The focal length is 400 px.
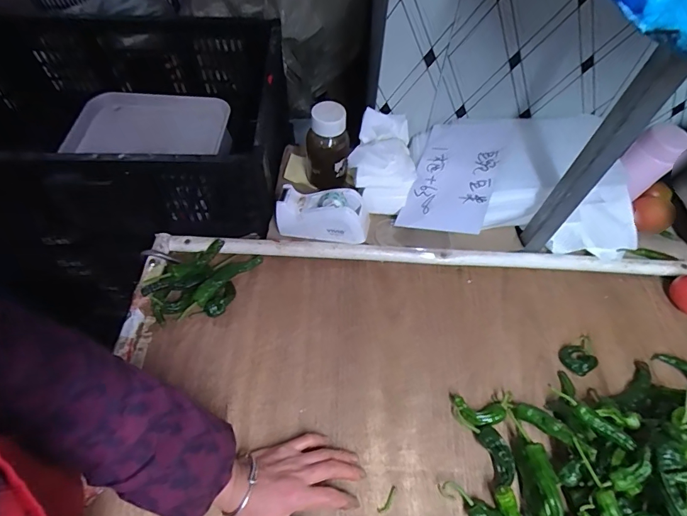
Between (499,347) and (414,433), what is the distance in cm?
17.9

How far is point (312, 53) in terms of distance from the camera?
1.013 m

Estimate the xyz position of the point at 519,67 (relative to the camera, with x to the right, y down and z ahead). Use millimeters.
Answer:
(278, -301, 638)

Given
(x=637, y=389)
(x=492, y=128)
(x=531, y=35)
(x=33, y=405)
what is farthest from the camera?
(x=492, y=128)

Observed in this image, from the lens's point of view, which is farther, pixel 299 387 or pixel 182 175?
pixel 182 175

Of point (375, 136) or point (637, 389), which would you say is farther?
point (375, 136)

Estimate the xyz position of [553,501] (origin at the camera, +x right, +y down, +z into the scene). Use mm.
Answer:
(229, 265, 440)

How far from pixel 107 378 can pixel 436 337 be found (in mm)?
417

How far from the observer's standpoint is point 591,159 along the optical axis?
19.29 inches

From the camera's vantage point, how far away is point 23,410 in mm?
296

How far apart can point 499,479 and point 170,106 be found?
35.06 inches

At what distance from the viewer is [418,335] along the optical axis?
0.592 m

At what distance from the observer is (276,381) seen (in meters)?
0.549

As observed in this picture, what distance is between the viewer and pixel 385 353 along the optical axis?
57.2cm

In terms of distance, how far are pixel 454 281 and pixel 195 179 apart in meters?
0.434

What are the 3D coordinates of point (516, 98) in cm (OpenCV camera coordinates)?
(29.0, -26.8, 67.7)

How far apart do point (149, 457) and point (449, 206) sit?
50.4 centimetres

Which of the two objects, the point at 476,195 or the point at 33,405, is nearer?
the point at 33,405

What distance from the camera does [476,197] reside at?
24.25 inches

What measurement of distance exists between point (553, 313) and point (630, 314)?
4.61 inches

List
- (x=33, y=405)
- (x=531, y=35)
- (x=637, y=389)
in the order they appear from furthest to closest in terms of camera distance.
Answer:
(x=531, y=35) → (x=637, y=389) → (x=33, y=405)

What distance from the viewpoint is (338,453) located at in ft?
1.596

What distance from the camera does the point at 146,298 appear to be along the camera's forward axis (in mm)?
581
